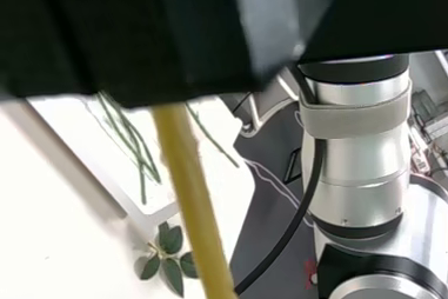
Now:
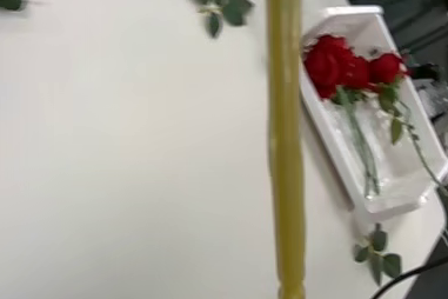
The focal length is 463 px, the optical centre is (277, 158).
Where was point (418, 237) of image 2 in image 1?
[223, 214]
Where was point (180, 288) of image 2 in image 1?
out of view
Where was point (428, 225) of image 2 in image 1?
[234, 195]
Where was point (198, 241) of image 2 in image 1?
out of view
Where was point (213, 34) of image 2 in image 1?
out of view
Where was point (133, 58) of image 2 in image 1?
out of view
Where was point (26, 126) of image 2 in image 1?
out of view
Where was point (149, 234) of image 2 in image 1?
out of view
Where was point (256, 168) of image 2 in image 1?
out of view
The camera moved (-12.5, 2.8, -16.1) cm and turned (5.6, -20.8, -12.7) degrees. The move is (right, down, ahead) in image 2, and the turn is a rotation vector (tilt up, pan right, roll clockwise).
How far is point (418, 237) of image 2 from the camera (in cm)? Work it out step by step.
Match in image 1: (223, 214)
Lens distortion: small
Corrected for the turn = (223, 214) rotated by (-5.6, 20.8, 12.7) degrees = (376, 268)
Disparity in x = 376 - 418 = -42 px
Pixels from centre = 376 - 277 = 99 px
Depth = (focal length × move right - pixels from centre × move ahead) / disparity = (463 × (-12.5) - 99 × (-16.1)) / (-42) = (-5787.5 - (-1593.9)) / (-42) = -4193.6 / (-42) = 99.8 cm
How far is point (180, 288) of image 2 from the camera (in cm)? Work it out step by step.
Match in image 1: out of view, so can't triangulate
Depth ≈ 50.7 cm
